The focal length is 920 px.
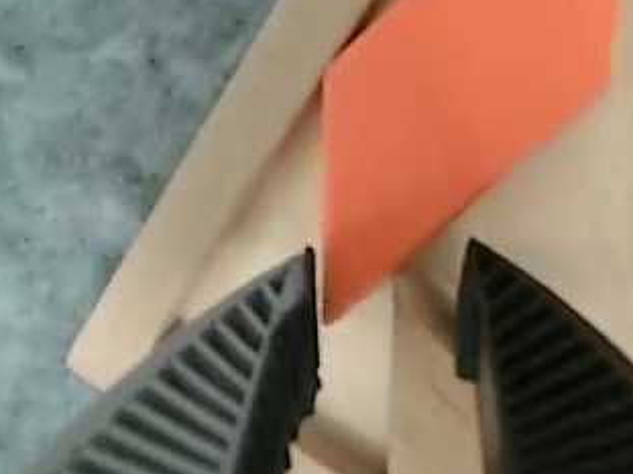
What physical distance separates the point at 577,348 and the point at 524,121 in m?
0.03

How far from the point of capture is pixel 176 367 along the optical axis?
0.10 metres

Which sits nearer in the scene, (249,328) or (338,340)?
(249,328)

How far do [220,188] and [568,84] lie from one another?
0.158 feet

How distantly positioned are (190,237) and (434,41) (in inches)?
1.70

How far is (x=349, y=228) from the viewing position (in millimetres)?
120

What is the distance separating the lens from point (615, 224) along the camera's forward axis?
0.12m

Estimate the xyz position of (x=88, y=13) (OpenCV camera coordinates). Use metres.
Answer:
(-0.030, -0.030, 0.125)

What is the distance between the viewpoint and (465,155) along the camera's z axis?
4.49 inches

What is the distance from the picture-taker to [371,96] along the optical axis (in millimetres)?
114

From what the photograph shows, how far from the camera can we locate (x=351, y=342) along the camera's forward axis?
128mm

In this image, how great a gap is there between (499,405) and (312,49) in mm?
51

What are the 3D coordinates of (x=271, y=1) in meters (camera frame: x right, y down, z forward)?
(-0.006, -0.031, 0.120)

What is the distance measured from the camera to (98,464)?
0.298ft

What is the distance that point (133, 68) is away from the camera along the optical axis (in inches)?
4.94

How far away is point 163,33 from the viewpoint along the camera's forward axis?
0.12 metres

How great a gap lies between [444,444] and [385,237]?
30 millimetres

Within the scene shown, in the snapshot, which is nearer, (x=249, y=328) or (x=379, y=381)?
(x=249, y=328)

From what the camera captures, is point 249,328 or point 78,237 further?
point 78,237

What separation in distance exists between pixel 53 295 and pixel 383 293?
0.05 metres

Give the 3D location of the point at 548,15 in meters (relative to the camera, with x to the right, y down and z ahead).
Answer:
(0.028, -0.027, 0.108)
